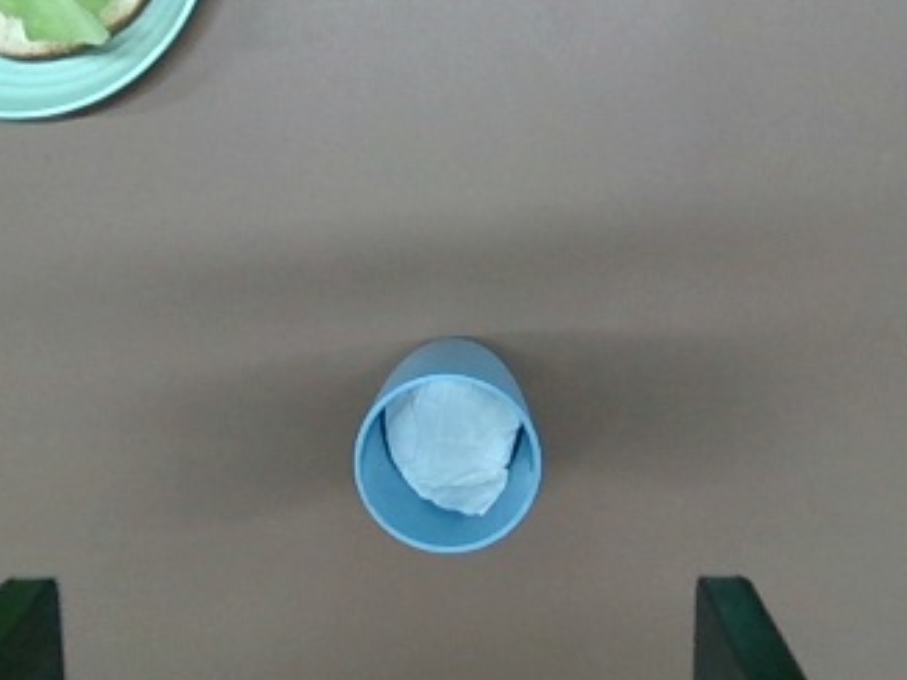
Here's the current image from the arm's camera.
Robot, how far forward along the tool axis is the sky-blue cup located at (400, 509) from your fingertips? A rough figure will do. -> 12 inches.
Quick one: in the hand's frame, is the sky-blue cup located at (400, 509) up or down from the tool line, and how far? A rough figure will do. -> 4 inches down.
